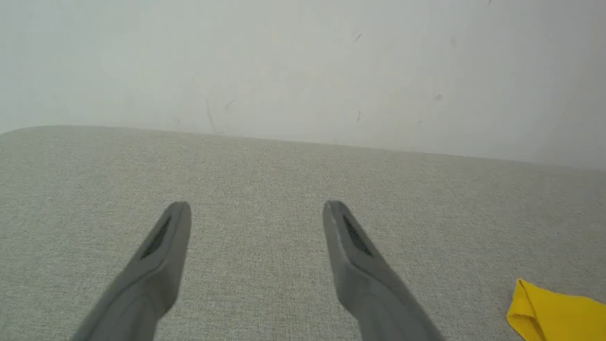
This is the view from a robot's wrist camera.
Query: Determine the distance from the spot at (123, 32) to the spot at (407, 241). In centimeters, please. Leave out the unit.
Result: 52.7
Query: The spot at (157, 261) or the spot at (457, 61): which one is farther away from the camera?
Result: spot at (457, 61)
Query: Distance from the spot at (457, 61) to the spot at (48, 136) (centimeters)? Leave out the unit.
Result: 61.6
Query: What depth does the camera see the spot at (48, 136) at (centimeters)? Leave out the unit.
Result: 42.0
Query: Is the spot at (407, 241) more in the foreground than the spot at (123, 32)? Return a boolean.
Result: True
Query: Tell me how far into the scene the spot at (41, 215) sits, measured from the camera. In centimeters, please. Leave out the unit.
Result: 27.5
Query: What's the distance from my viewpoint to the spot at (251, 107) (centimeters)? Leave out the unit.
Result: 60.3
